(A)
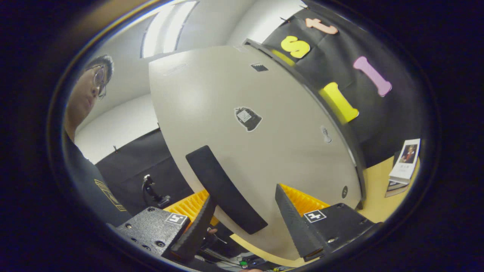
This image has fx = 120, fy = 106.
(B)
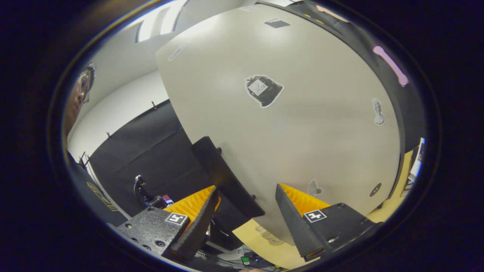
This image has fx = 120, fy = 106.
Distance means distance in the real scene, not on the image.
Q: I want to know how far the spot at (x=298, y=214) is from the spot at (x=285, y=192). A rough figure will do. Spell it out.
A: Four centimetres.
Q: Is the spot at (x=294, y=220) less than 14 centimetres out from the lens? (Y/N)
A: Y.
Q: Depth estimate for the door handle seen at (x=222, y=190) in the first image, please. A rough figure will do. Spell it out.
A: Twelve centimetres.
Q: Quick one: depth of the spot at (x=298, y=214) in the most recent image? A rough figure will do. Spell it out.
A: Seven centimetres.
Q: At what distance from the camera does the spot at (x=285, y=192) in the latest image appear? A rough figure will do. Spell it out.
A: Eleven centimetres.
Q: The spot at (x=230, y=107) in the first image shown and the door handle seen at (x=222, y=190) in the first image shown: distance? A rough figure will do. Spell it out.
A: Fourteen centimetres.
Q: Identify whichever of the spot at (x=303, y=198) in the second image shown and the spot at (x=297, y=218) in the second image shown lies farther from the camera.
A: The spot at (x=303, y=198) in the second image shown.
